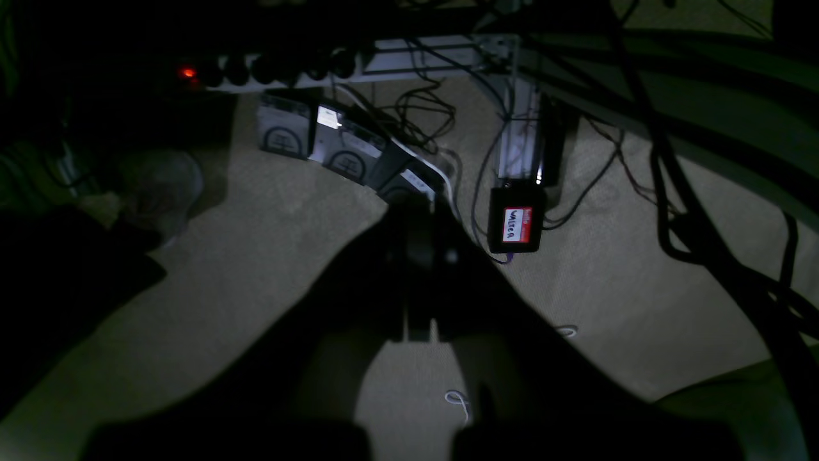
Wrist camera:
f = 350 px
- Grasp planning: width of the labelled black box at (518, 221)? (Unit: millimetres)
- 95 mm, roughly.
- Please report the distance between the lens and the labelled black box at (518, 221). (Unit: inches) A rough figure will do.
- Approximately 25 in.
